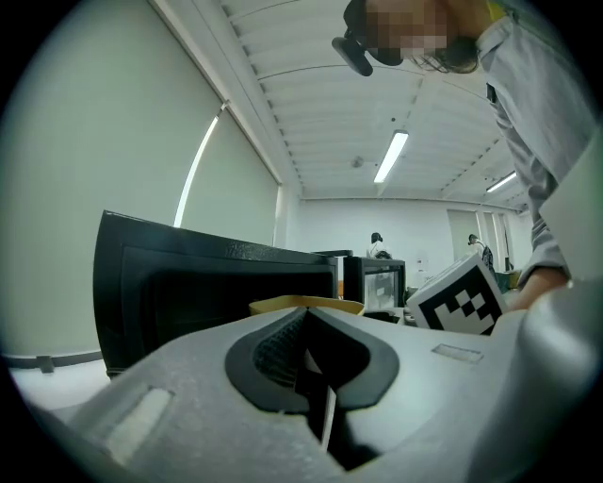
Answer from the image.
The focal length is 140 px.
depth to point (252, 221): 187 cm
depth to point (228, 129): 121 cm
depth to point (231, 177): 138 cm
